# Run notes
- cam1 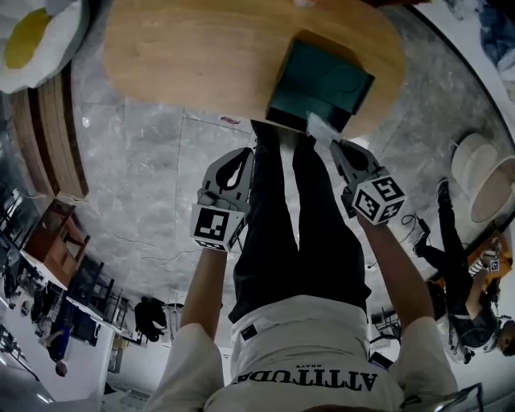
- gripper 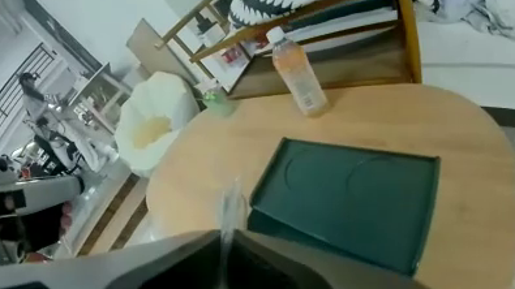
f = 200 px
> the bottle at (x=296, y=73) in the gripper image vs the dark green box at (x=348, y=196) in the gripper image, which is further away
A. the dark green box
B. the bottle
B.
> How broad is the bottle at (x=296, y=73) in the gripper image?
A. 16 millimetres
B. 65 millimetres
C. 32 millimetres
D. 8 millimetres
B.
